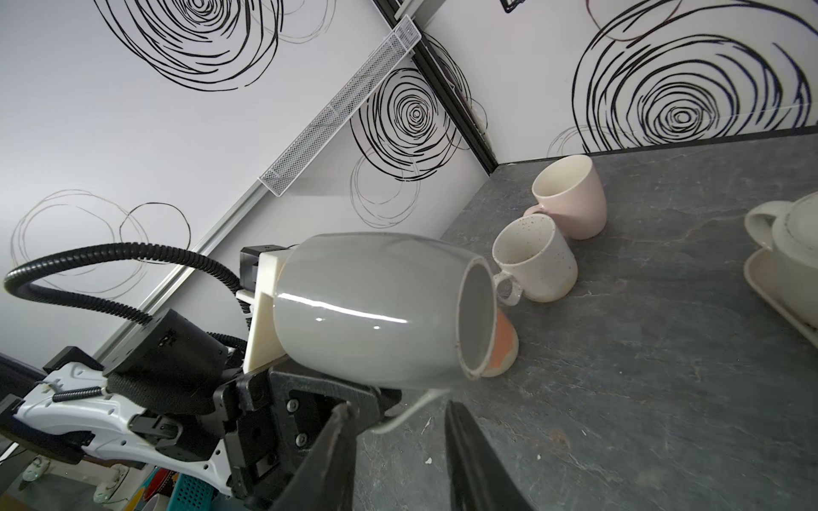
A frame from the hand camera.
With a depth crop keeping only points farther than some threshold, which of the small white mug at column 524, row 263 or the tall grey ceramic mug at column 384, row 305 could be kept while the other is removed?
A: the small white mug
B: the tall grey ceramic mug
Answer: A
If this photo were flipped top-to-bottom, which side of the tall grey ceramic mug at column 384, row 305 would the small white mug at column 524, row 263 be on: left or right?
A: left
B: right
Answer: B
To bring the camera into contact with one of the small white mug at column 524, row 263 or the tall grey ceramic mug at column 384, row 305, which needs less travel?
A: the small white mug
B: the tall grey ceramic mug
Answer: B
